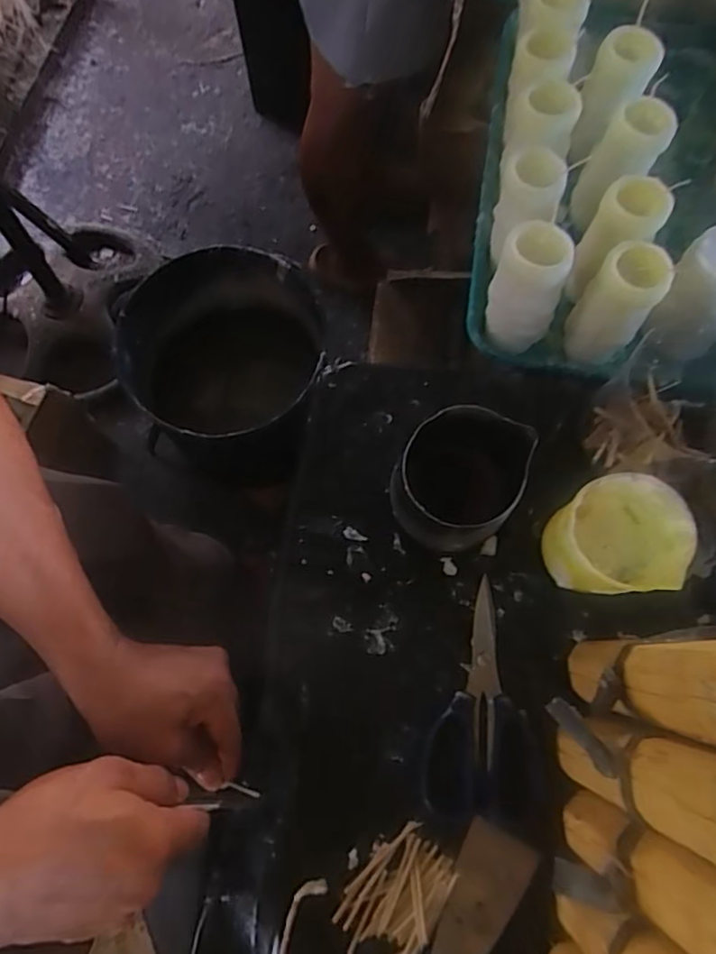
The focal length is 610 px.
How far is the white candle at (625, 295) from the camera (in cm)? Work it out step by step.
Edges: (654, 244), (576, 363)
Physical span ≈ 11.7 cm
Span in the image = √((654 - 576)² + (363 - 244)²) = 142 px
Depth = focal length × physical span / span in the image = 610 × 11.7 / 142 = 50.3 cm
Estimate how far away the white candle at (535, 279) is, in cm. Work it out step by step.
Edges: (549, 223), (503, 351)
Physical span ≈ 11.3 cm
Span in the image = √((549 - 503)² + (351 - 223)²) = 136 px
Depth = focal length × physical span / span in the image = 610 × 11.3 / 136 = 50.7 cm
